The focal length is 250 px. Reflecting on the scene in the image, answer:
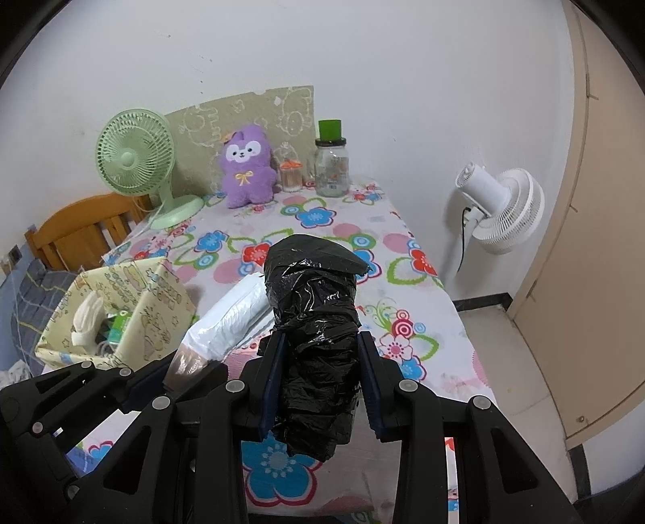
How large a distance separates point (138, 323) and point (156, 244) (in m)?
0.381

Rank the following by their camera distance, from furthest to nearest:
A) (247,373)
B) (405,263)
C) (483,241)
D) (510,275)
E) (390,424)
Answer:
(510,275) > (483,241) > (405,263) > (247,373) > (390,424)

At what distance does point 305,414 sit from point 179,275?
15.34 inches

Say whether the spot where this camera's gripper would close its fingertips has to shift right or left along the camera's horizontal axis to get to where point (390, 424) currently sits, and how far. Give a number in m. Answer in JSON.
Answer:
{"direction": "right", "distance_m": 0.020}

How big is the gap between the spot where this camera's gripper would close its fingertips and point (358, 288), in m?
0.222

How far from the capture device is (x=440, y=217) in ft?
2.614

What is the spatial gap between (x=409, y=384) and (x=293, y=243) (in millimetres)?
91

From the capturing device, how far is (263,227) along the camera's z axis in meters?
0.491

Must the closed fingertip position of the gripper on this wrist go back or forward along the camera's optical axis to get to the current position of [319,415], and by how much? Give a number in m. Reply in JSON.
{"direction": "back", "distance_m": 0.039}

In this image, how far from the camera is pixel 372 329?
11.43 inches

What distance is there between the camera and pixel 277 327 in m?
0.120

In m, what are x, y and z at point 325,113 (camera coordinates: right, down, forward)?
(0.014, -0.440, 0.569)

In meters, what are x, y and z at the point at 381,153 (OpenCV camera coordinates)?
(0.180, -0.359, 0.649)

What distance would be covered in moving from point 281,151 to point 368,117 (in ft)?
0.868

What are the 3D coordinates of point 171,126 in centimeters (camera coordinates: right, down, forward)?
(-43.4, -43.7, 53.0)

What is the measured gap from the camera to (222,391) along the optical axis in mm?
74

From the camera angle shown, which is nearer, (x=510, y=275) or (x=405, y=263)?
(x=405, y=263)

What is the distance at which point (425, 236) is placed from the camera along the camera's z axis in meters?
0.846

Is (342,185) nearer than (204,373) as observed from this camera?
No

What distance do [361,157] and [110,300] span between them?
695 mm

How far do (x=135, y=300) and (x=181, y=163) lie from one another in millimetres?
518

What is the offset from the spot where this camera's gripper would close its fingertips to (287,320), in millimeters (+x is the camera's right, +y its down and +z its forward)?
(-17, -15, -11)

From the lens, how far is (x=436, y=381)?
229 millimetres

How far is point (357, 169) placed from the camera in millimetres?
681

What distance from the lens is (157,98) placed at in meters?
0.458

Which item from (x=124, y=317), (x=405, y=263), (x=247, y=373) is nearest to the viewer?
(x=247, y=373)

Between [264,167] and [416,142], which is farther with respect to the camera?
[416,142]
